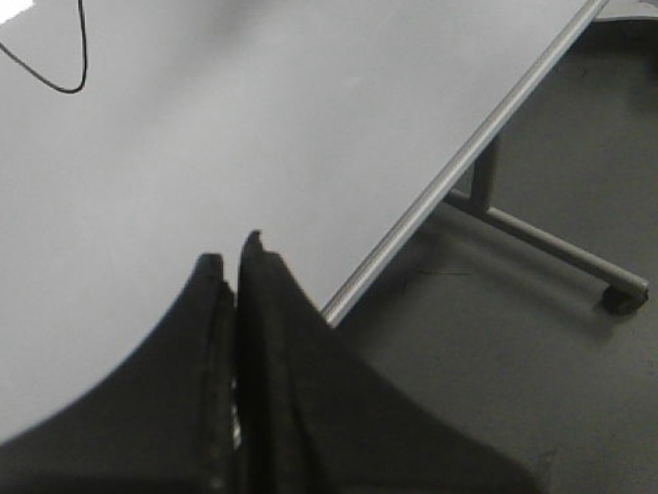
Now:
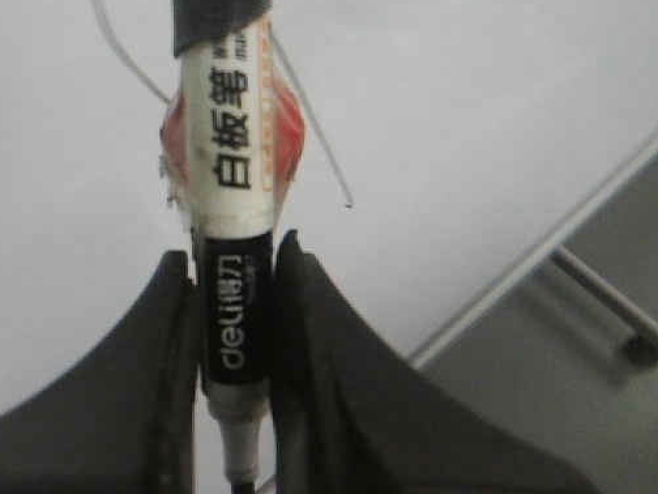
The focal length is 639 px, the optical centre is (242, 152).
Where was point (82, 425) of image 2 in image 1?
on the gripper
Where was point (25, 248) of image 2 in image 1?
out of view
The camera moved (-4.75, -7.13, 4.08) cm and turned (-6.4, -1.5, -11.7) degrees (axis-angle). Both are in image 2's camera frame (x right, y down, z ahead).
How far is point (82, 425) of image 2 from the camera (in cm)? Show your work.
In image 1: it moves with the camera, so can't triangulate
Depth ≈ 6.4 cm
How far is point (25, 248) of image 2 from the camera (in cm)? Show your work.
In image 1: out of view, so can't triangulate
Depth ≈ 29.4 cm
